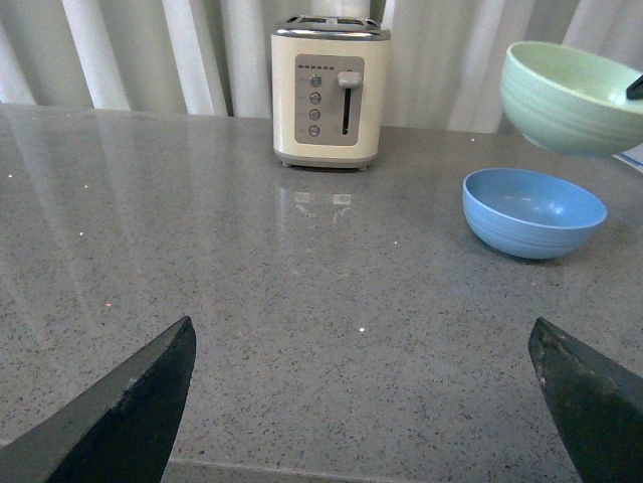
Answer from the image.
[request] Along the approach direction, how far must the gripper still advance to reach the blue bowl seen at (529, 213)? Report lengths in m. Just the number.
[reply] 0.332
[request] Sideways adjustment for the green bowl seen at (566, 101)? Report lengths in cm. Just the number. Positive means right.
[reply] 17.4
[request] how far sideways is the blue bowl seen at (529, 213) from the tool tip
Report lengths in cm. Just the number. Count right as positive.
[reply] 22.8
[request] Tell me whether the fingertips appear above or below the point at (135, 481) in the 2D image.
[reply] above
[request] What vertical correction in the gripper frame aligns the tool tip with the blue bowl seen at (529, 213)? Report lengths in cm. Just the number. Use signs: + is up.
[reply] -12.3
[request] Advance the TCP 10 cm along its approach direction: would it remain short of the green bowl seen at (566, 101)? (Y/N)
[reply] Y
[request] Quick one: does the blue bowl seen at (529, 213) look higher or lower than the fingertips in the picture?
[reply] higher
